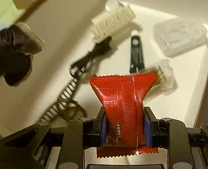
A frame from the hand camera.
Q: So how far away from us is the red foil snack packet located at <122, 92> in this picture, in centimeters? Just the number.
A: 12.8
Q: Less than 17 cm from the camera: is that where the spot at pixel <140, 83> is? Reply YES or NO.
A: YES.
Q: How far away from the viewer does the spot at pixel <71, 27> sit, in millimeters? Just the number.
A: 350
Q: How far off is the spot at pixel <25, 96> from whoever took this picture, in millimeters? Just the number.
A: 298
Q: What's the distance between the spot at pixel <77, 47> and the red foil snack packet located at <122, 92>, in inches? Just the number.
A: 9.5
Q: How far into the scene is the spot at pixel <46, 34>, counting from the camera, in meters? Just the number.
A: 0.297
